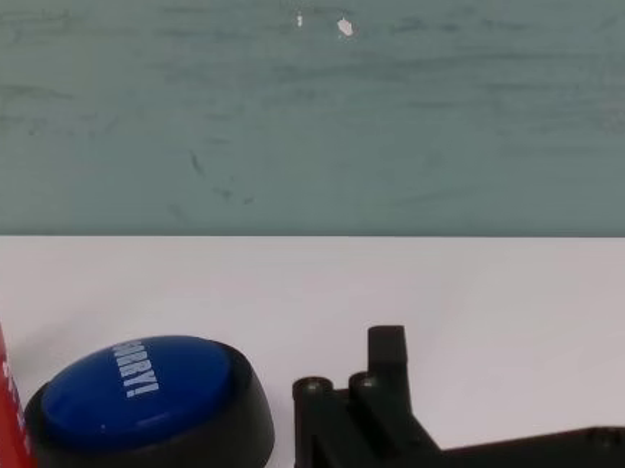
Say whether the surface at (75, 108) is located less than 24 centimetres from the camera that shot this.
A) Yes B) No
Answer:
B
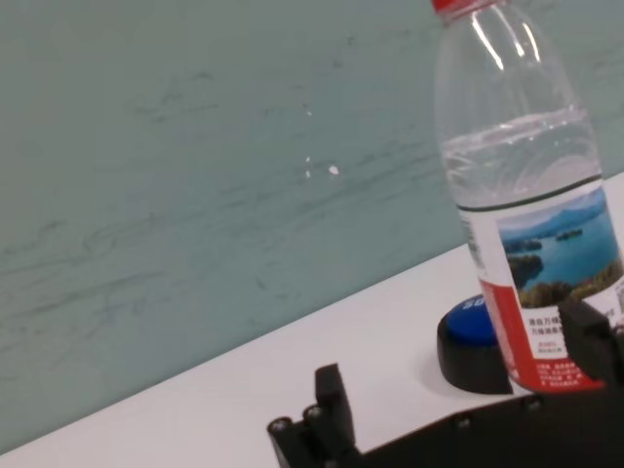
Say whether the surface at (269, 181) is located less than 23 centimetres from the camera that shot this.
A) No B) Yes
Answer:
A
